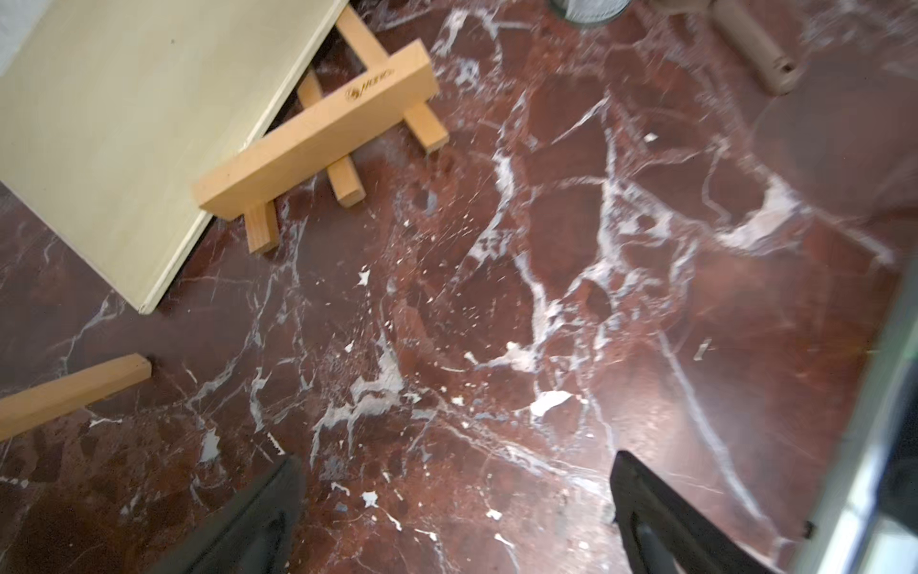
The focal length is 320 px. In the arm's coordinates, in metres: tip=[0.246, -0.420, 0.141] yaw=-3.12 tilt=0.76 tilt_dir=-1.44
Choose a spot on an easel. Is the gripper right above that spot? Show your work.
Easel: pixel (319, 133)
Going straight down, the gripper lands at: (477, 421)
Error right in the picture: about -0.104 m
Error up in the picture: about 0.180 m
Picture right, in the arm's axes = (cos(yaw), sin(yaw)) = (cos(-3.12), sin(-3.12)) = (-1.000, -0.022)
Picture up, in the arm's axes = (-sin(yaw), cos(yaw)) = (0.022, -1.000)
Move = error right * picture right + error up * picture up = -0.104 * (-1.000, -0.022) + 0.180 * (0.022, -1.000) = (0.108, -0.178) m
Goal = tip + move = (0.246, -0.420) + (0.108, -0.178) = (0.354, -0.598) m
Length of the move = sqrt(0.108^2 + (-0.178)^2) = 0.208 m
Lined up (within 0.02 m)? 0.208 >= 0.02, so no
